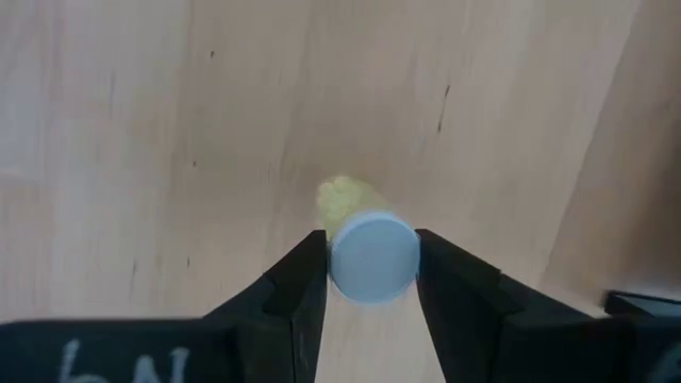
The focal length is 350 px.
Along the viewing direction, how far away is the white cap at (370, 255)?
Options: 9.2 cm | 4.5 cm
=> 9.2 cm
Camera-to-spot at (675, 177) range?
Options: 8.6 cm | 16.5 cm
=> 16.5 cm
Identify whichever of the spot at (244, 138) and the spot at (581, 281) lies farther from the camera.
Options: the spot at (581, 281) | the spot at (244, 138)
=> the spot at (581, 281)
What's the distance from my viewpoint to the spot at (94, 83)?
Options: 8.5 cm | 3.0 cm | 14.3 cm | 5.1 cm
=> 14.3 cm
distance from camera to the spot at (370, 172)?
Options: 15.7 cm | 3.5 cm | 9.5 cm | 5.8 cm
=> 15.7 cm
